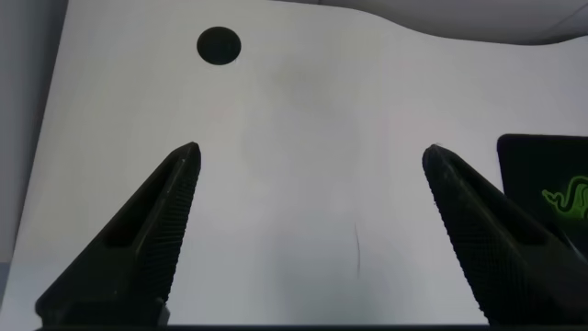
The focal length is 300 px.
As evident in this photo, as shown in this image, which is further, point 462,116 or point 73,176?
point 462,116

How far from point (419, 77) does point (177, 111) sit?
255 millimetres

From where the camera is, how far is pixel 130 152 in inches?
11.04

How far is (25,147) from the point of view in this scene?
0.878 ft

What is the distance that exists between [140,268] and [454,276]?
0.339m

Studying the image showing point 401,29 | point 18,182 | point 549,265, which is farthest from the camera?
point 401,29

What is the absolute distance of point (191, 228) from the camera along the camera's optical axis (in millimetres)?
285

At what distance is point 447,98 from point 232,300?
0.308 meters

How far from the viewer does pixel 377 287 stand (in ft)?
0.999

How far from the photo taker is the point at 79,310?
0.061 metres

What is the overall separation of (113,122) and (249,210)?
0.154 metres

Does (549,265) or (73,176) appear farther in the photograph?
(73,176)

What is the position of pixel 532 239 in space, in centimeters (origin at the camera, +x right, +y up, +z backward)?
(6.3, -1.9, -7.6)

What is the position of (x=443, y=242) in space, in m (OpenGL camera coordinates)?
(0.166, -0.083, -0.316)

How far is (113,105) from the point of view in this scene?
280mm

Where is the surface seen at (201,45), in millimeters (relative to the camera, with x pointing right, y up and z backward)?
(-86, 117, -292)

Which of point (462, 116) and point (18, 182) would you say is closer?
point (18, 182)

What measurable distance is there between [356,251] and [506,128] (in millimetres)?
220

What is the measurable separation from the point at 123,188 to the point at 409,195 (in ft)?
0.937

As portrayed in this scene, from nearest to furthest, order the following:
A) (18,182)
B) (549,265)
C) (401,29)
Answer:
(549,265), (18,182), (401,29)

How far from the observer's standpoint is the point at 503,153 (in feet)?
1.075

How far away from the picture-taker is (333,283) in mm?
299

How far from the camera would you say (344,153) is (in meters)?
0.306
